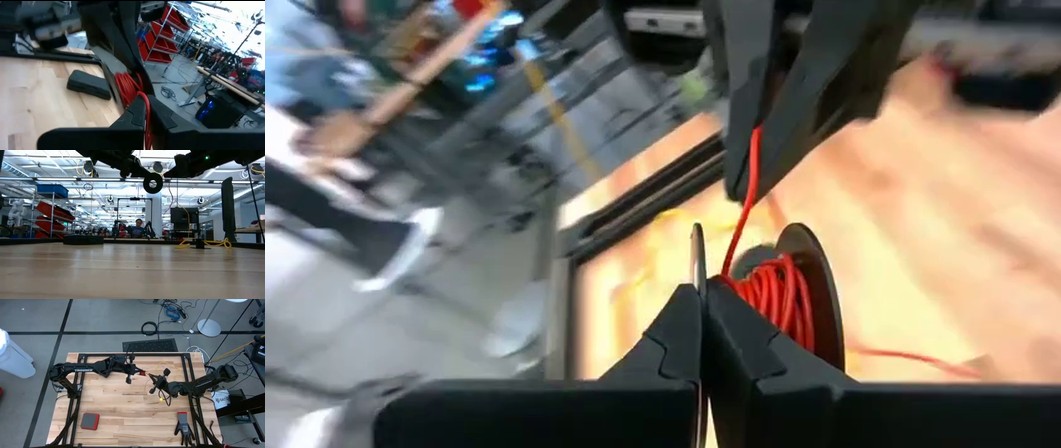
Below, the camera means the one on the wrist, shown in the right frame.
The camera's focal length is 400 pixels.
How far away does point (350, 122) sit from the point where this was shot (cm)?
I'd say 201.7 centimeters.
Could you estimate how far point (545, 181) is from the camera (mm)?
Somewhere near 2783 millimeters.
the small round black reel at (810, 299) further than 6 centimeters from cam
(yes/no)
yes
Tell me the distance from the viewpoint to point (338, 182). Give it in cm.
About 285.5 centimeters.
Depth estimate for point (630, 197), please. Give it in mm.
Looks like 605 millimeters.
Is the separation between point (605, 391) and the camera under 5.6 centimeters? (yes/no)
yes
